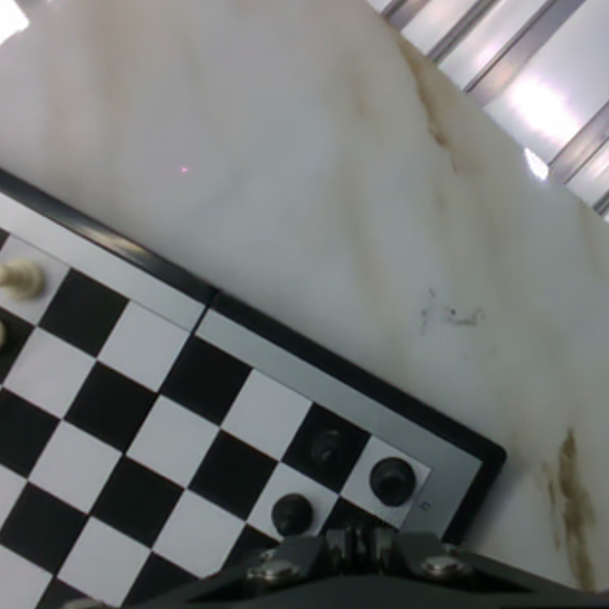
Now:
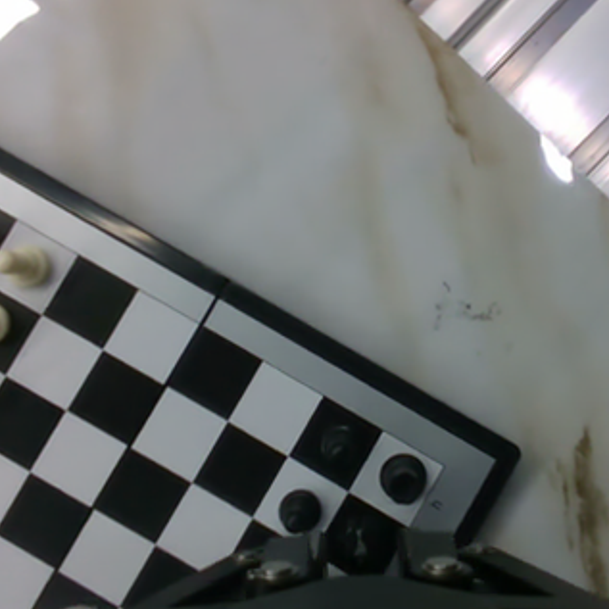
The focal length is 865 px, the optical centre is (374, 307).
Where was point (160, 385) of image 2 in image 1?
[153, 393]
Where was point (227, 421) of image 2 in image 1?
[219, 428]
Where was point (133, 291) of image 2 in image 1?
[125, 301]
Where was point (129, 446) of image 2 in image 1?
[124, 453]
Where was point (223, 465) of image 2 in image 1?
[216, 471]
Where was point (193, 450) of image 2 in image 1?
[186, 456]
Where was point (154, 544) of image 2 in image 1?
[150, 549]
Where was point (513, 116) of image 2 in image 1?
[493, 127]
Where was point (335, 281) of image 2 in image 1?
[323, 289]
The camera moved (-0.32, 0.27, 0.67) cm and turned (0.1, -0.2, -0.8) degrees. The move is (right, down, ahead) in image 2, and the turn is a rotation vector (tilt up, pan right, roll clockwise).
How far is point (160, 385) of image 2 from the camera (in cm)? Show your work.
In image 1: (153, 393)
Lens distortion: small
With the camera's turn undone = (153, 393) rotated by (-0.1, 0.2, 0.8) degrees = (155, 391)
Shift in y = 391 - 385 = 6 px, too small to triangulate
Depth ~ 27.8 cm
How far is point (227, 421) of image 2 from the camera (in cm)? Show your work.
In image 1: (219, 428)
Lens distortion: small
With the camera's turn undone = (219, 428) rotated by (-0.1, 0.2, 0.8) degrees = (220, 427)
Shift in x = 220 - 227 = -7 px, too small to triangulate
Depth ~ 27.7 cm
